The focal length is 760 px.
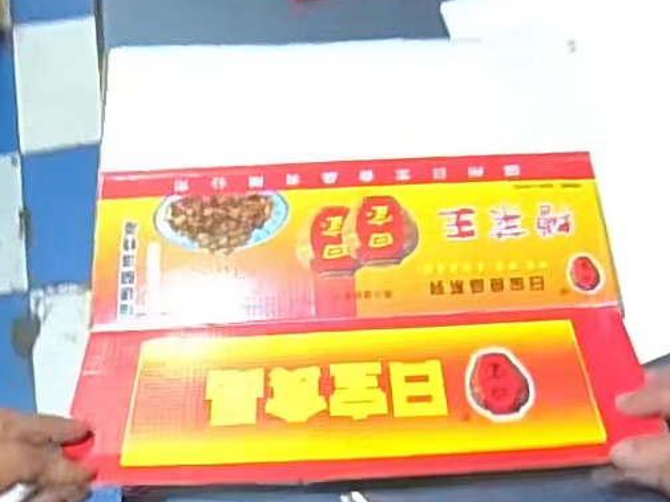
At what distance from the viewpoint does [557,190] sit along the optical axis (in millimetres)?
507

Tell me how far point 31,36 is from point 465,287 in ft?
3.907

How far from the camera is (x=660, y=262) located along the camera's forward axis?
522 mm

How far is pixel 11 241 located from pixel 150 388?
983 millimetres

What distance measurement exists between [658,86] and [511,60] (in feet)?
0.362

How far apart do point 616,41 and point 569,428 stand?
0.297 meters

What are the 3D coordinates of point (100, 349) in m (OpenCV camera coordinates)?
(-0.143, 0.060, 0.469)

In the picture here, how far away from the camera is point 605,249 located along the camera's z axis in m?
0.506

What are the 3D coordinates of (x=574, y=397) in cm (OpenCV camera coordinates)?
(13.9, 8.5, 43.7)

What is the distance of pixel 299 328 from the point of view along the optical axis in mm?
474

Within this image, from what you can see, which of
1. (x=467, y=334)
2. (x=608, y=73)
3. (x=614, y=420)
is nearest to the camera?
(x=614, y=420)

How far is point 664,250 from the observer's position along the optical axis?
0.524 meters

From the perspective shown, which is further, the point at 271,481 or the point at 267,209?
the point at 267,209

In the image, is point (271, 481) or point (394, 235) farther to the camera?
point (394, 235)

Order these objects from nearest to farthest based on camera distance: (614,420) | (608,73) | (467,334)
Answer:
(614,420) → (467,334) → (608,73)

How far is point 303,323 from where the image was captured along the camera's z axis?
1.557 feet

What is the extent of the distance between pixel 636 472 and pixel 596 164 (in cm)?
22.9

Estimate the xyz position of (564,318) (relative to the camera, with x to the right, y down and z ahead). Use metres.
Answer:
(0.145, 0.042, 0.475)

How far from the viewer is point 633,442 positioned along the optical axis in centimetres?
40.4

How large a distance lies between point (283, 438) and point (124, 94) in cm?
26.4

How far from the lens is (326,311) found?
1.566 feet

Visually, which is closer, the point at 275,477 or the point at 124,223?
the point at 275,477

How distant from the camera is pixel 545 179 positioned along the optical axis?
0.511 m
